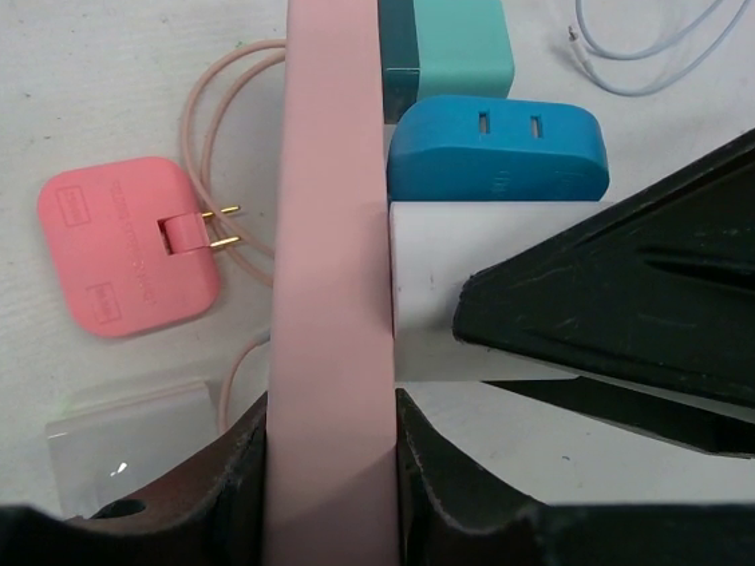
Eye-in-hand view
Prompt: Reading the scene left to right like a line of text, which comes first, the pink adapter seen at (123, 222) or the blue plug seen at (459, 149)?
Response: the pink adapter

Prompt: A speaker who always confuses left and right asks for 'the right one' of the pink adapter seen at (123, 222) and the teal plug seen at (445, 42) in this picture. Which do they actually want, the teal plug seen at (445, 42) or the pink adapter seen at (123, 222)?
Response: the pink adapter

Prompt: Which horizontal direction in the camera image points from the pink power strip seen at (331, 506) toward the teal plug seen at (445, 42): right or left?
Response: right

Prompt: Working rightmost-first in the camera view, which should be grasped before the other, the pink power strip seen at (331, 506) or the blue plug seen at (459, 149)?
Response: the blue plug

